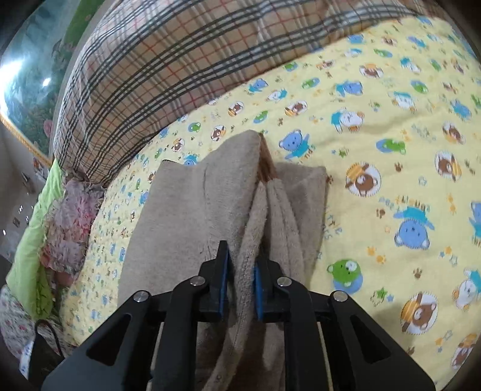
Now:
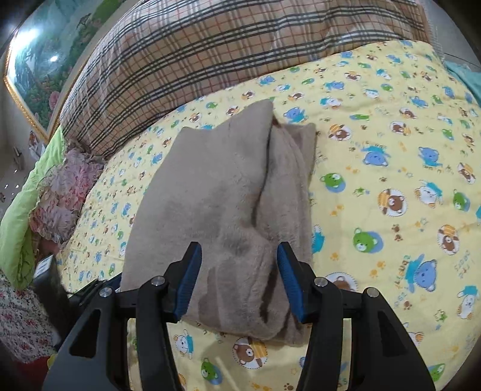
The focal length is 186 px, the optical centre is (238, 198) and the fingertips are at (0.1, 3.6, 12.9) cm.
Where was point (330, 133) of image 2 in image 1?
[348, 180]
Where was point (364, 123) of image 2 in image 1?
[399, 159]
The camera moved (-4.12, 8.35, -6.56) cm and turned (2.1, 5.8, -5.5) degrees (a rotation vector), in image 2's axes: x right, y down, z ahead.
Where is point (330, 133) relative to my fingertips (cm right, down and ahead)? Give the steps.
In image 1: (348, 180)
Lens distortion: too large to triangulate
Depth ≈ 21.0 cm
Right of the camera ≈ 12.0 cm
Down from the camera ≈ -8.5 cm
Offset = (right, down, depth) - fingertips = (12.0, -8.5, 21.0) - (0.1, 3.6, 12.9) = (11.9, -12.1, 8.1) cm
Between the fingers? no
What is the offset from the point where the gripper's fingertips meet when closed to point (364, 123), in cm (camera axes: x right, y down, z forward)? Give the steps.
In image 1: (399, 159)
Lens distortion: too large to triangulate
Depth ≈ 18.9 cm
Right of the camera ≈ 16.6 cm
Down from the camera ≈ -9.9 cm
Offset = (right, down, depth) - fingertips = (16.6, -9.9, 18.9) - (0.1, 3.6, 12.9) = (16.5, -13.5, 6.0) cm
Between the fingers? no
